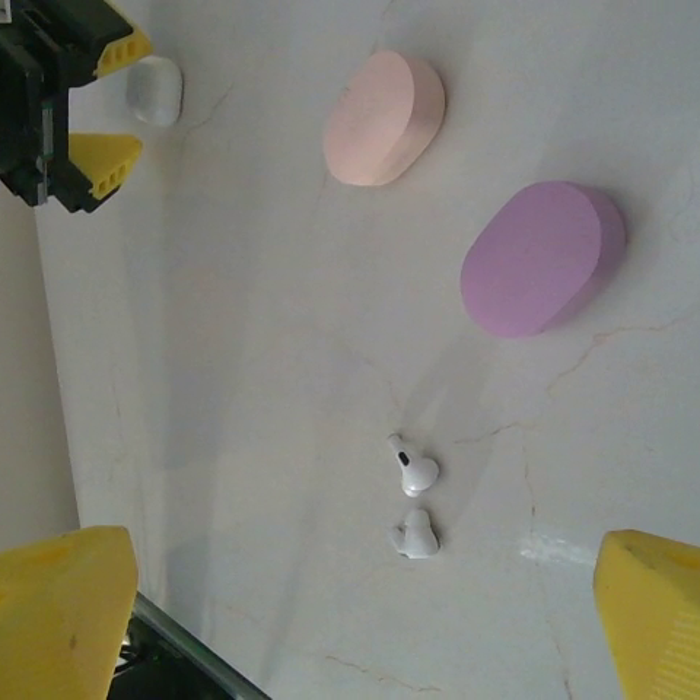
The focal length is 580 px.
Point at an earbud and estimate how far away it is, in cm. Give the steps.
Pixel: (413, 538)
Endpoints: (406, 518), (421, 559)
Size in pixels = √((421 − 406)² + (559 − 518)²) = 44 px
Actual size ≈ 2.0 cm
Depth = focal length × actual size / size in pixels = 580 × 2.0 / 44 = 26.4 cm
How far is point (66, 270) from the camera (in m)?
0.636
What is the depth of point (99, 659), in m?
0.083
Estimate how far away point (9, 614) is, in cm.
6.3
